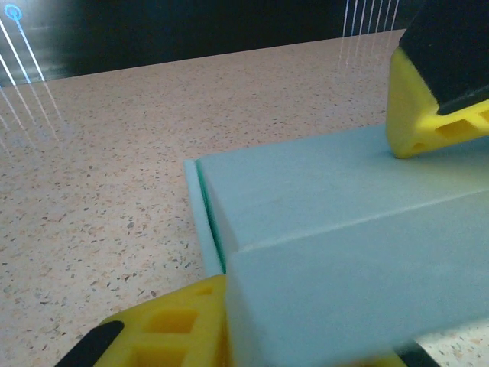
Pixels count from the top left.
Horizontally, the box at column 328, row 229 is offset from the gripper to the right.
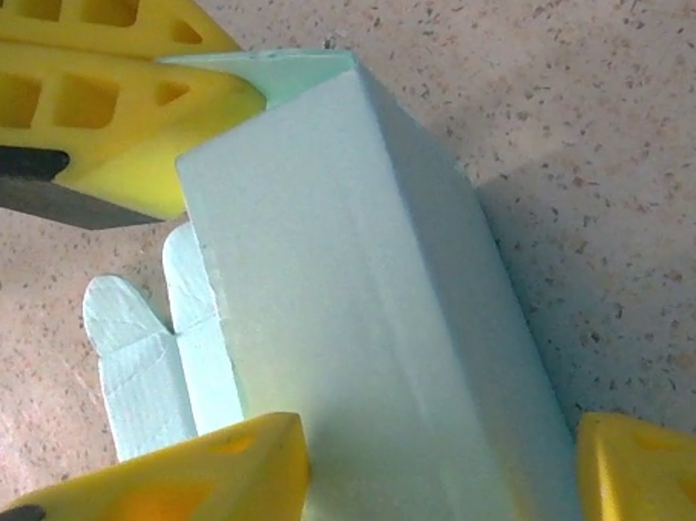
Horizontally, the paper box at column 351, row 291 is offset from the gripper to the left.
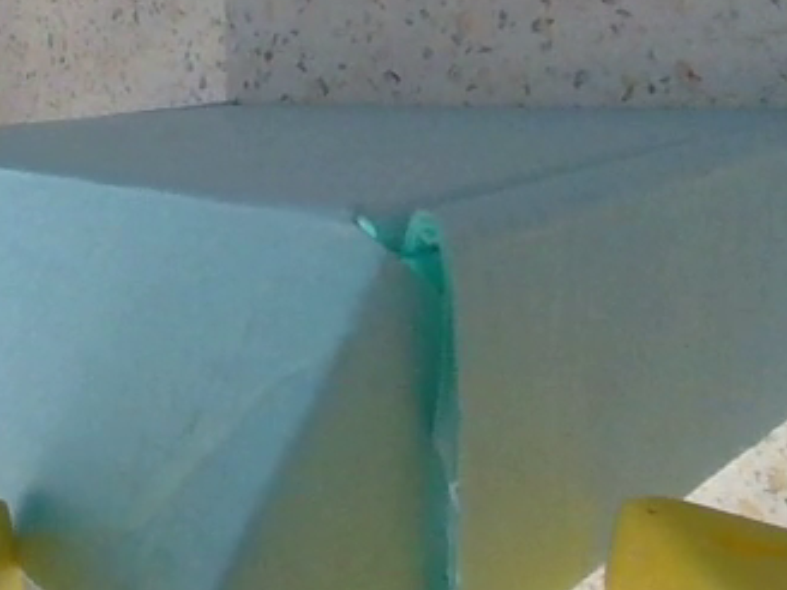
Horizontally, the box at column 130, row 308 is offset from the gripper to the left.
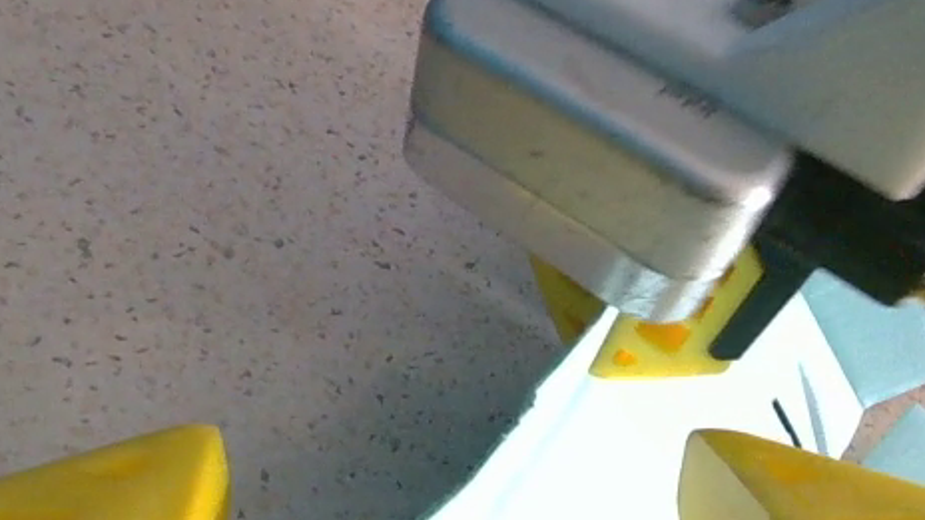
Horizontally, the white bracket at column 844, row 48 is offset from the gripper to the right.
